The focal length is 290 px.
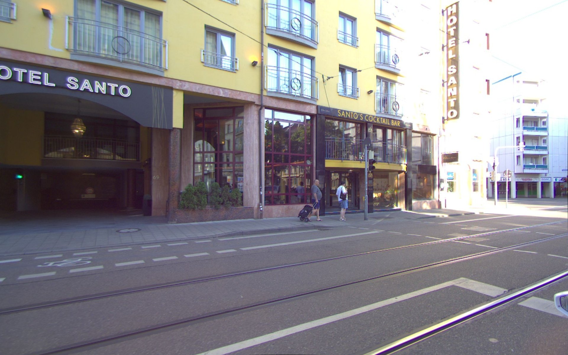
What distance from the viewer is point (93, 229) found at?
29.8 feet

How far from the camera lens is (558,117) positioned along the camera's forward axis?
46.7 meters

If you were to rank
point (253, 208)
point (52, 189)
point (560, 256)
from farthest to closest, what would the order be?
point (52, 189) → point (253, 208) → point (560, 256)

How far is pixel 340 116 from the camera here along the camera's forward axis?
15.6 metres

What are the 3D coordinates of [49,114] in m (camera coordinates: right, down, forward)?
(-13.32, -3.55, 16.40)

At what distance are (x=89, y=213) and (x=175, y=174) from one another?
219 inches

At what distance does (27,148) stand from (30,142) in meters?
0.31

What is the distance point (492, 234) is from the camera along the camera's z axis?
893 cm

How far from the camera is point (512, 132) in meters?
44.9

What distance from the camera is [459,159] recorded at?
21.9m

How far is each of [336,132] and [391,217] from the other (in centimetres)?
517

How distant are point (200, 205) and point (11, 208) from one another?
11633 millimetres

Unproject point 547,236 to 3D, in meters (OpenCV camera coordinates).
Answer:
(7.69, 1.61, 8.56)

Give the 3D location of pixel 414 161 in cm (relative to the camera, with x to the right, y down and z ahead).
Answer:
(861, -120, 1951)

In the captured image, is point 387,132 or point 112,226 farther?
point 387,132

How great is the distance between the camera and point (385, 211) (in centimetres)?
1602

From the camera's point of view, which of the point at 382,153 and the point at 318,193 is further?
the point at 382,153

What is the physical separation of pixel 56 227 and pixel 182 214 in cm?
381

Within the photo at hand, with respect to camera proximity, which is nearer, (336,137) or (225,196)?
(225,196)

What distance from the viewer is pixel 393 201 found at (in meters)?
18.6

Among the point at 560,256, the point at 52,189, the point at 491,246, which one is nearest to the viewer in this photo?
the point at 560,256

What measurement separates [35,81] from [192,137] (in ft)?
19.1

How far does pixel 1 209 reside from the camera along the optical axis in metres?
15.1
